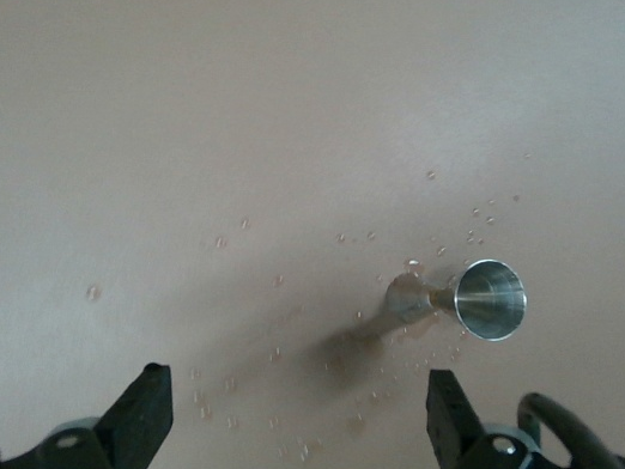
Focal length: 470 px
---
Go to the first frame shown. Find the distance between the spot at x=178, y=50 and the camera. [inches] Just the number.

14.4

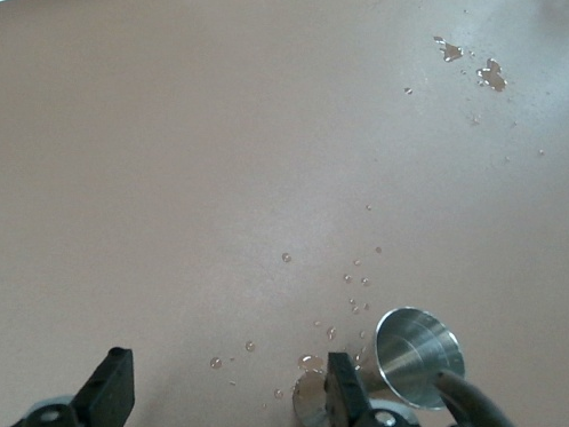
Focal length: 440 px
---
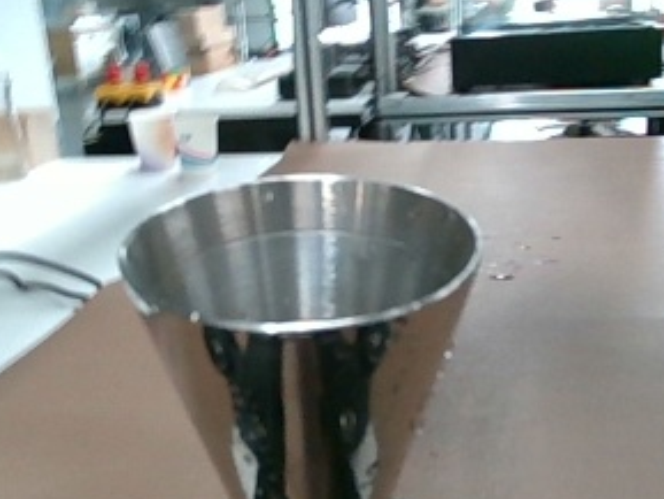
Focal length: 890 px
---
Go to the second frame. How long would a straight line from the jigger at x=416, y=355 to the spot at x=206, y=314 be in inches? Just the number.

5.7

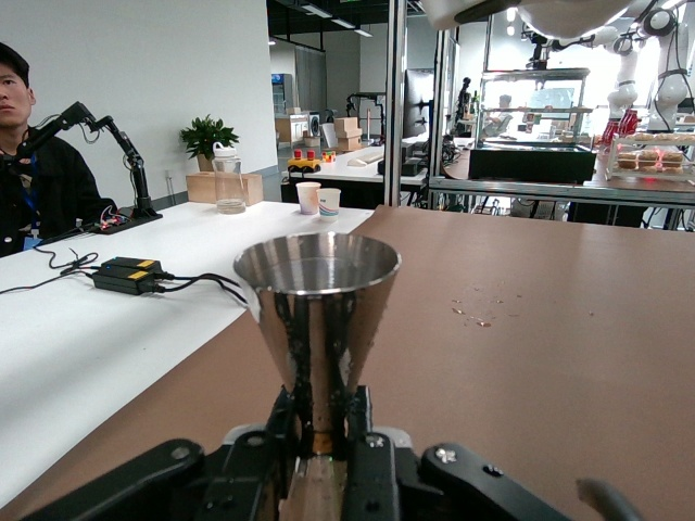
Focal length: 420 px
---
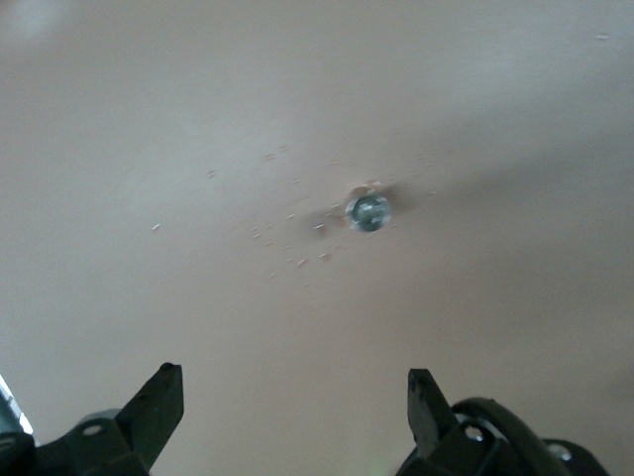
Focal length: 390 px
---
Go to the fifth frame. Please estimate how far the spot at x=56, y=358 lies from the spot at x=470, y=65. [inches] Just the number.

32.3

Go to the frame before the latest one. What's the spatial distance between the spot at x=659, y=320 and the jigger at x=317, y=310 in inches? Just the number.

28.2

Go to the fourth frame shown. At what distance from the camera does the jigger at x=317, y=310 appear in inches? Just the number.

4.1

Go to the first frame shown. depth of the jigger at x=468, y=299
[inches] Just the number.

12.0

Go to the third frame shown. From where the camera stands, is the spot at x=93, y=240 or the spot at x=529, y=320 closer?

spot at x=529, y=320

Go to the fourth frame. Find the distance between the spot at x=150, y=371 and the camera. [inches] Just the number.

21.0

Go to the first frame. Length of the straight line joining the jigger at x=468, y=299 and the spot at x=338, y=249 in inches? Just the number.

4.5

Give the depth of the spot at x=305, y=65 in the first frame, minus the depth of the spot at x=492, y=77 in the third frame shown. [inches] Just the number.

-62.8

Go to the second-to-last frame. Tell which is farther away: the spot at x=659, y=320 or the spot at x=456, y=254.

spot at x=456, y=254

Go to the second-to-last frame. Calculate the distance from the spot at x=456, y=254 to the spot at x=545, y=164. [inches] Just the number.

39.9

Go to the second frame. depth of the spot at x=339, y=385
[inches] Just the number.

5.2

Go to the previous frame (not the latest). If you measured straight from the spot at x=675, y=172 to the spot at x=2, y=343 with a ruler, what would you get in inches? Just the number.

85.5

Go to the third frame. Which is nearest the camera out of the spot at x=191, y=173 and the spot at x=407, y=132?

spot at x=191, y=173

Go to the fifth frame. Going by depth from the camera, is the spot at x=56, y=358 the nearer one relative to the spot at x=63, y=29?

no

